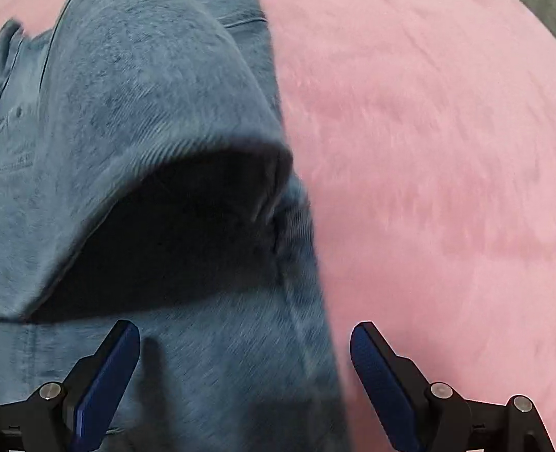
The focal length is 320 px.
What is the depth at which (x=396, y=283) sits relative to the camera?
0.13 meters

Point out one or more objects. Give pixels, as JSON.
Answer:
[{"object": "pink cover", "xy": [463, 150]}, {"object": "dark arch", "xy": [191, 222]}, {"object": "jeans", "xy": [129, 109]}]

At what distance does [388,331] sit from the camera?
0.12m

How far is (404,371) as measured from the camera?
82 mm

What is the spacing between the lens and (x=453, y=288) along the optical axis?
0.422 feet
